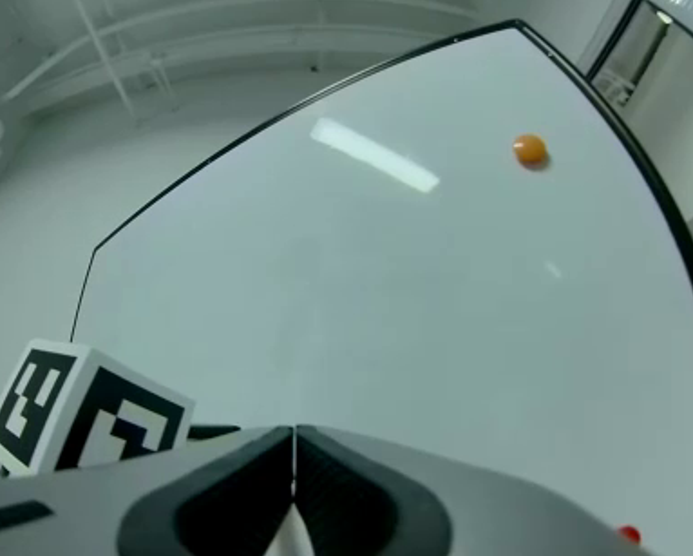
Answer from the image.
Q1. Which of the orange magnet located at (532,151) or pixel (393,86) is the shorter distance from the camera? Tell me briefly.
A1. It looks like the orange magnet located at (532,151) is nearer.

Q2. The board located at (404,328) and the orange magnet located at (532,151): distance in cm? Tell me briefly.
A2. It's about 19.6 centimeters.

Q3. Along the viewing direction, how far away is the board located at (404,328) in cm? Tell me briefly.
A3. About 22.2 centimeters.

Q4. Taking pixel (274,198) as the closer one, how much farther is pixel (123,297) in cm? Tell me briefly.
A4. Around 11.5 centimeters, I think.

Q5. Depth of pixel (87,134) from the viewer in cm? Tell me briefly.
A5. 133.1 centimeters.

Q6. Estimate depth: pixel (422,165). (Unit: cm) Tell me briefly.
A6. That's 26.7 centimeters.

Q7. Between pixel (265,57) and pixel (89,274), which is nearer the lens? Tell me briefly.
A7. That would be pixel (89,274).

